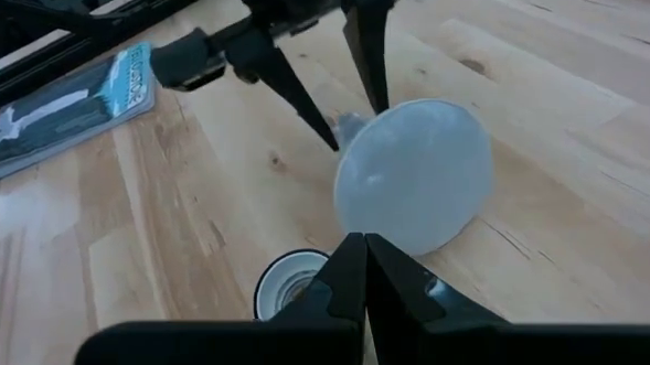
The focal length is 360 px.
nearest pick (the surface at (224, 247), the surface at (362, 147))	The surface at (362, 147)
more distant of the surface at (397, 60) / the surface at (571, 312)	The surface at (397, 60)
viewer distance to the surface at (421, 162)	7in
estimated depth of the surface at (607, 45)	11in
